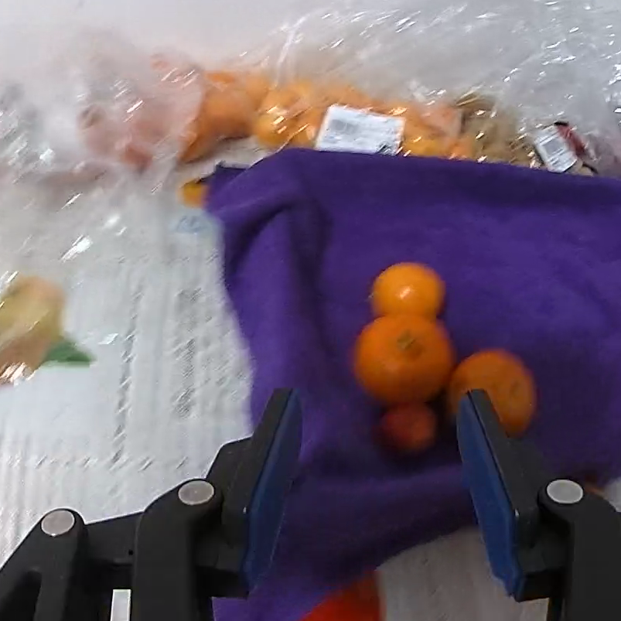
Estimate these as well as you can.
Operator: Before the grasp: does the orange at column 401, row 353 fit within a 0.018 m grip aperture?
[A] No
[B] Yes
Robot: A
Operator: Measure the orange at column 401, row 353 to the purple towel at column 556, row 270, straight line.
[A] 0.06 m
[B] 0.16 m
[C] 0.10 m
[D] 0.04 m
Robot: B
